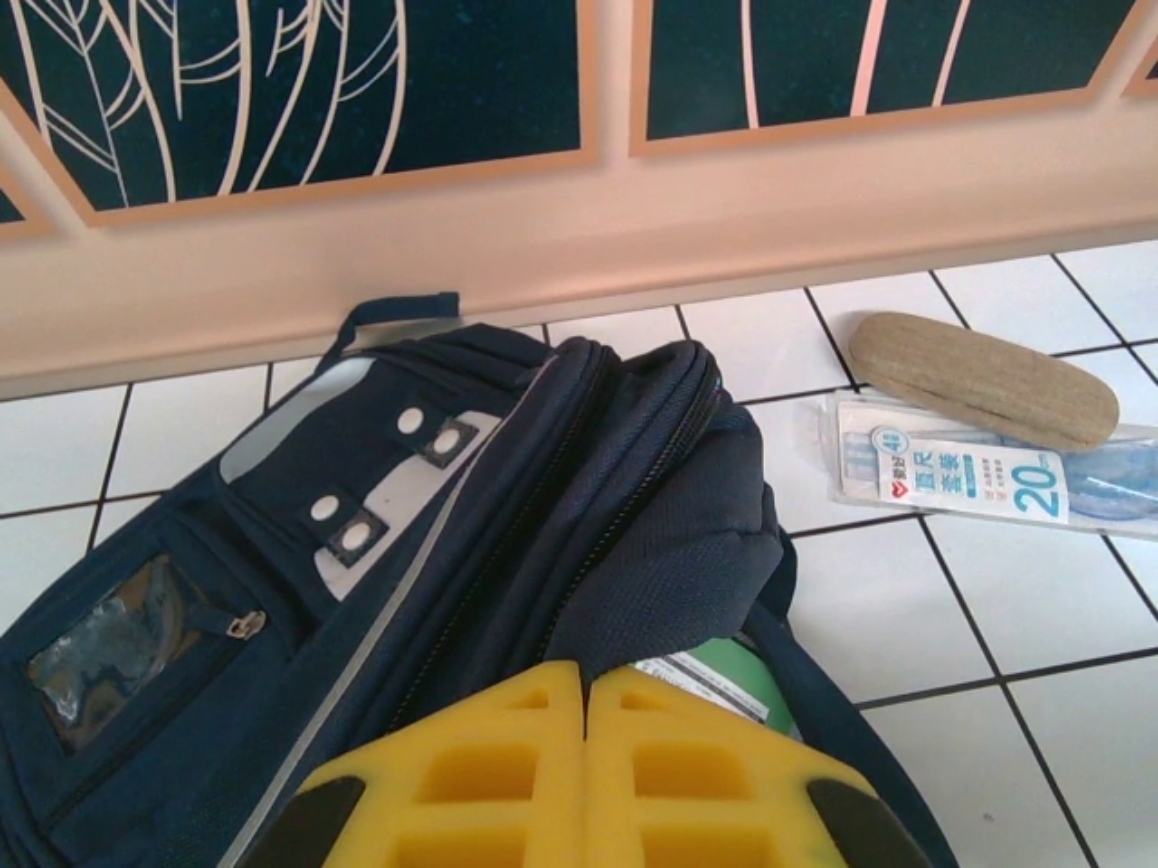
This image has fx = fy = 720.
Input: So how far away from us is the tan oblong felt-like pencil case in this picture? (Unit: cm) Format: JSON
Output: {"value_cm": 43.7}
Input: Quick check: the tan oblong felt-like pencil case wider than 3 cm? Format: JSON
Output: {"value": true}
